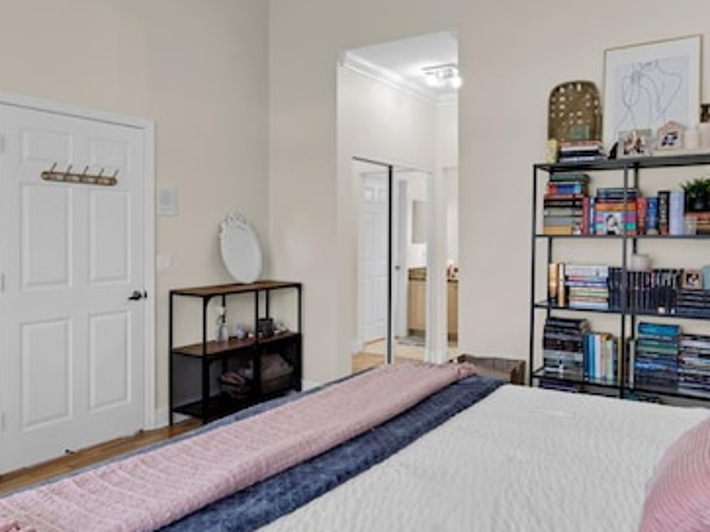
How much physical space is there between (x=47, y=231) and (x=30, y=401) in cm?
93

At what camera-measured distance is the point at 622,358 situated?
10.1 feet

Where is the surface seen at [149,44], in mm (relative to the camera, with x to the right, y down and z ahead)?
(-1287, -1399, 3804)

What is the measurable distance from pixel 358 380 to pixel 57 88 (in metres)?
2.44

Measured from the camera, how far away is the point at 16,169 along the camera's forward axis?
3.24 meters

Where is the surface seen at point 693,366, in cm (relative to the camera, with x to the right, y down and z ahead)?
(162, 48, 288)

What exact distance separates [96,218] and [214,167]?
916 millimetres

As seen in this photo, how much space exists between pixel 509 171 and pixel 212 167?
2009 millimetres

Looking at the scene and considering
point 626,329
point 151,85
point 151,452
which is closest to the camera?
point 151,452

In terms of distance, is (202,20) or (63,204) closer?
(63,204)

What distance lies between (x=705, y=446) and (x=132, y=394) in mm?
3422

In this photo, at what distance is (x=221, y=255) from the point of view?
168 inches

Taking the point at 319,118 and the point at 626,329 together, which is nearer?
the point at 626,329

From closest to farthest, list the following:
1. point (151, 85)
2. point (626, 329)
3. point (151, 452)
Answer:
point (151, 452) → point (626, 329) → point (151, 85)

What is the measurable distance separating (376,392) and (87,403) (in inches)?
88.6

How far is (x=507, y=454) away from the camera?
165cm

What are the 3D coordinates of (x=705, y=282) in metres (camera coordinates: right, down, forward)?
(1.71, 0.08, 2.91)

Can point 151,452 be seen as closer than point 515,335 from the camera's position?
Yes

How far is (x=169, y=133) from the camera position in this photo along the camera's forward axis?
3.93 metres

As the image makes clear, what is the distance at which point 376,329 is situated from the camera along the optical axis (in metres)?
6.43

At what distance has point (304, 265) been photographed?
4515 mm

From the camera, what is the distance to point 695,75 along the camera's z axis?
296 centimetres

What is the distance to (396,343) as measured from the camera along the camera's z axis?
21.4ft
